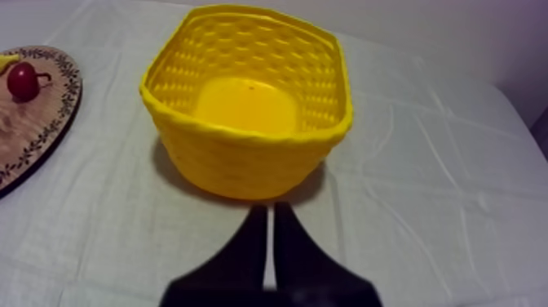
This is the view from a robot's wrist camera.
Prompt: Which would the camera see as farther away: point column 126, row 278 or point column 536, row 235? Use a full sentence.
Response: Out of point column 126, row 278 and point column 536, row 235, the one further from the camera is point column 536, row 235.

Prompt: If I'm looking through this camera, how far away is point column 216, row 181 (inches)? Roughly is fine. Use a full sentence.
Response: From the lens, point column 216, row 181 is about 11 inches away.

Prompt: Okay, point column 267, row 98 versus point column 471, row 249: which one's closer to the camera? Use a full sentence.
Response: Between point column 267, row 98 and point column 471, row 249, the lens is nearest to point column 471, row 249.

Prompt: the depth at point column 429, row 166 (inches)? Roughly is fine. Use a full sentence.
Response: From where the picture was taken, point column 429, row 166 is about 16 inches away.

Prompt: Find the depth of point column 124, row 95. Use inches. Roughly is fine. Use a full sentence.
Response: Seen from the camera, point column 124, row 95 lies at a depth of 14 inches.

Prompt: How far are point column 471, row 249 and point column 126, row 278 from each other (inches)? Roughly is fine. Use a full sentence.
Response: Taking depth into account, point column 471, row 249 and point column 126, row 278 are 15 inches apart.

